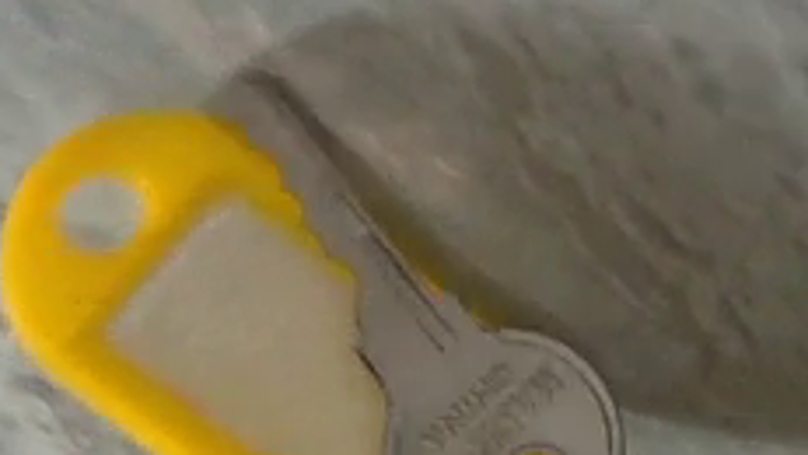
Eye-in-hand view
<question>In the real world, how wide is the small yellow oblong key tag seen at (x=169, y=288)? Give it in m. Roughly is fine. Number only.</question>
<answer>0.02</answer>
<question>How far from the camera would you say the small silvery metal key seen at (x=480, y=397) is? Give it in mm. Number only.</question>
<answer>104</answer>
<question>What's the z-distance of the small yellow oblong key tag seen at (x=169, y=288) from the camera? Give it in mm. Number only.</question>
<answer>103</answer>
